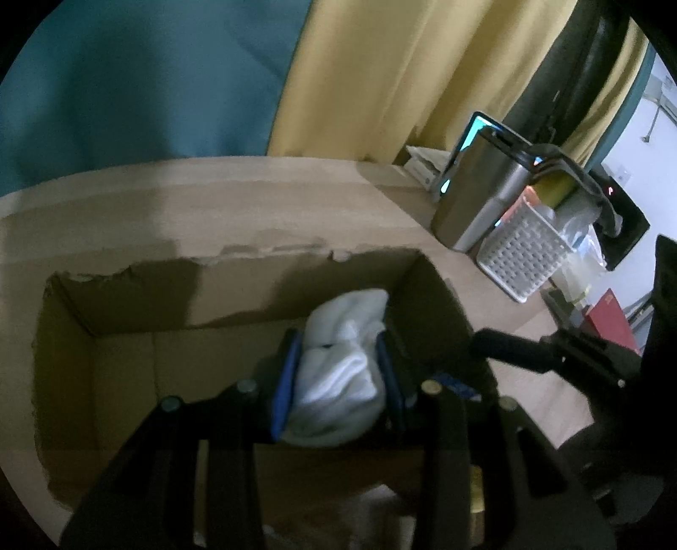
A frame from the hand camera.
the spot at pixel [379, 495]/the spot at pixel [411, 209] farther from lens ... spot at pixel [411, 209]
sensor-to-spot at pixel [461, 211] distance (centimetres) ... 29
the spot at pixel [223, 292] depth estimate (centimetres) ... 15
